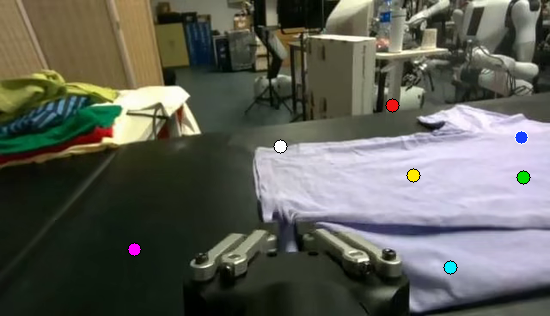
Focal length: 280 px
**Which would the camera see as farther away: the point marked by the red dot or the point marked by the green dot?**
The point marked by the red dot

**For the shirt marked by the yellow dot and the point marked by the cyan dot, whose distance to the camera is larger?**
The shirt marked by the yellow dot

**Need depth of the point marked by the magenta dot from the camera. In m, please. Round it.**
0.29 m

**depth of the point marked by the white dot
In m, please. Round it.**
0.48 m

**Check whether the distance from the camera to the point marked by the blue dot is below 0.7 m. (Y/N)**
Y

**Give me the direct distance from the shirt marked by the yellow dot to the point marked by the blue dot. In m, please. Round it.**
0.24 m

